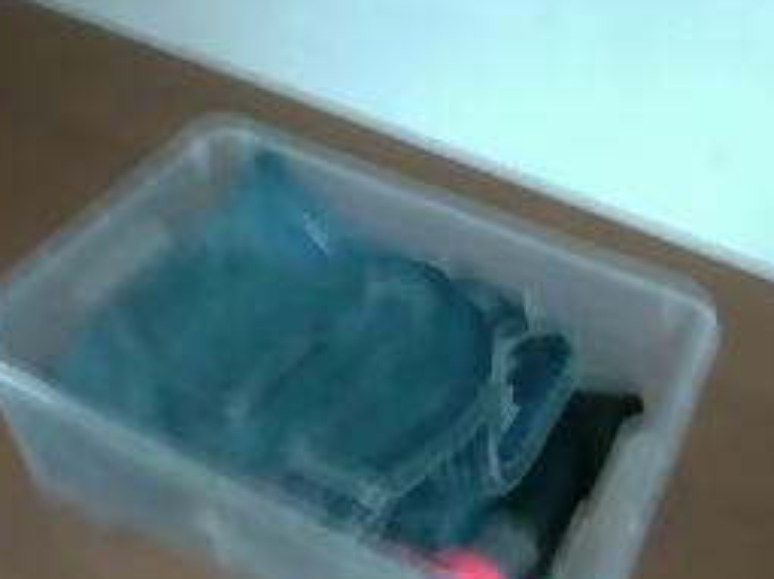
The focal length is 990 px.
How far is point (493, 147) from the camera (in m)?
0.955
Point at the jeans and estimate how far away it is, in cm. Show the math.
Position in the image: (356, 377)
Opposite edges: (157, 264), (521, 476)
Size in the image = √((521 - 157)² + (476 - 264)²) = 421 px
Physical size ≈ 27.5 cm
Depth = focal length · physical size / size in the image = 990 · 27.5 / 421 = 64.7 cm
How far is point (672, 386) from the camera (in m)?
0.602
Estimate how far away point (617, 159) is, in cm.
89.3
